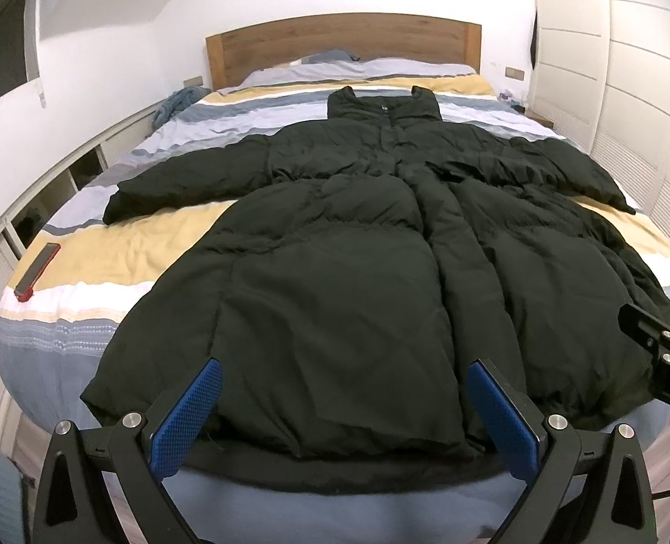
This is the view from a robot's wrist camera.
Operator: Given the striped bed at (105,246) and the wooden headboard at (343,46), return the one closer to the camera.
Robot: striped bed
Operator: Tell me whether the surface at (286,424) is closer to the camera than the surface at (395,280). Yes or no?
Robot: Yes.
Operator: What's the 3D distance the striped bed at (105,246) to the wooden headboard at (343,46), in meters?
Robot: 1.78
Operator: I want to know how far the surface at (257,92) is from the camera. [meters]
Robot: 1.29
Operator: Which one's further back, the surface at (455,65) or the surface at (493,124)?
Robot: surface at (455,65)
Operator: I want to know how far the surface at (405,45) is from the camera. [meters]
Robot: 1.35
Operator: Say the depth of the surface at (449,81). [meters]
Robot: 1.21
